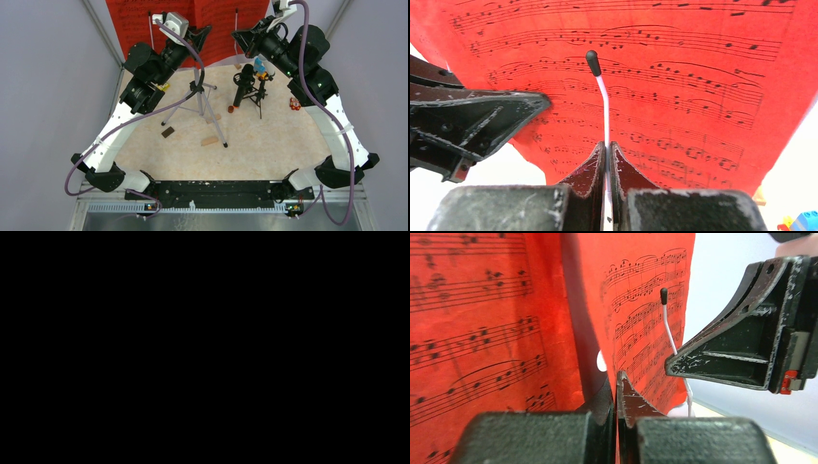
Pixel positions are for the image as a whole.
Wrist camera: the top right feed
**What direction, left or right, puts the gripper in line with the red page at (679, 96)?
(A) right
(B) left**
(A)

